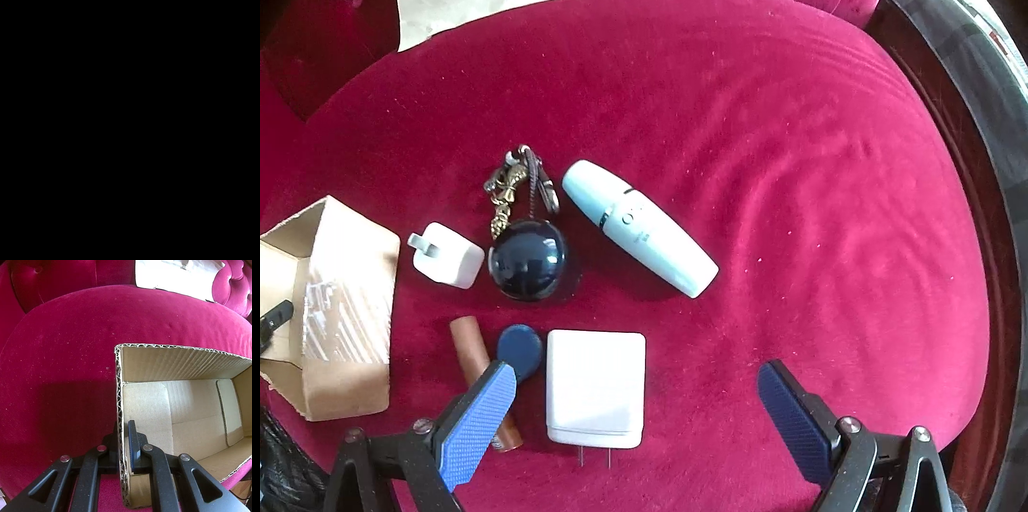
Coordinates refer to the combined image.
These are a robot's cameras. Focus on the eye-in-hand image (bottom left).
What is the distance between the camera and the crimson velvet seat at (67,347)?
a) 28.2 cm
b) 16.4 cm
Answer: b) 16.4 cm
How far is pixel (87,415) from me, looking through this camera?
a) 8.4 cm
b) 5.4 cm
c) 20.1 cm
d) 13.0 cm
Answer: d) 13.0 cm
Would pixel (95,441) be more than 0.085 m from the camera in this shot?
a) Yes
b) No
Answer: a) Yes
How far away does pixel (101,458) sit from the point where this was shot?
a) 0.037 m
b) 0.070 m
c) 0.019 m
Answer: b) 0.070 m
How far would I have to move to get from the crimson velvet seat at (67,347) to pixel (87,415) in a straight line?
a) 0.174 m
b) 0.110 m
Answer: b) 0.110 m
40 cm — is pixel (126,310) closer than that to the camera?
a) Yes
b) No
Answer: a) Yes
